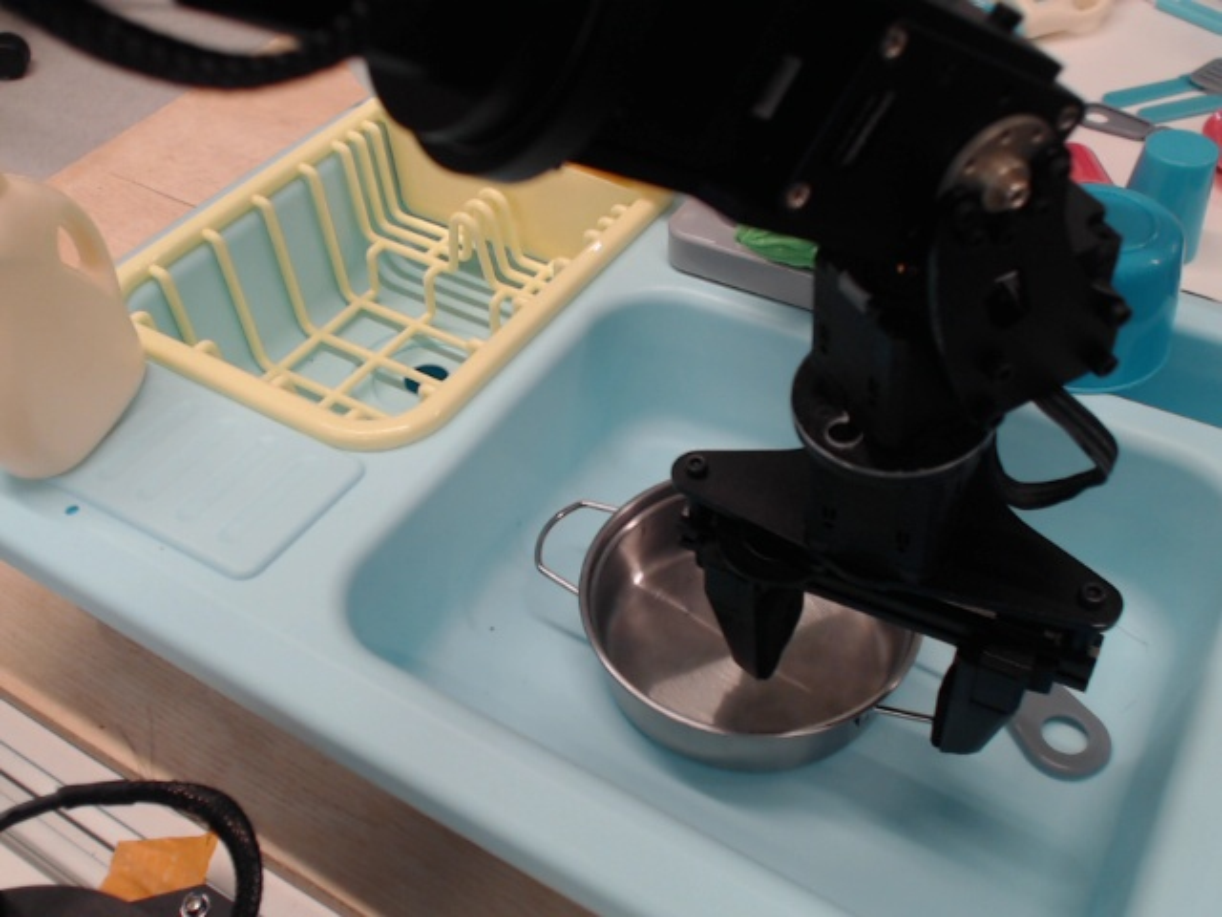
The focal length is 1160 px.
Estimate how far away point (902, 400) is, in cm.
20.4
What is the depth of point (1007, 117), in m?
0.163
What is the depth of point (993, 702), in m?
0.262
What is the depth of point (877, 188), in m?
0.161
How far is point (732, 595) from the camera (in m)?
0.283
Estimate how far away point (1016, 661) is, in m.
0.252
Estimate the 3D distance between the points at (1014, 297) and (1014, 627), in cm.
8.7
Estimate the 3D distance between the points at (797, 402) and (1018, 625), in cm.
7.5
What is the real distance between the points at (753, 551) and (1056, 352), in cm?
9.8
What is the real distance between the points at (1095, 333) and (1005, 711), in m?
0.100
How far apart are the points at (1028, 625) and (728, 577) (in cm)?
6.8
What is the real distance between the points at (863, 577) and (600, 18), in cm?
16.3
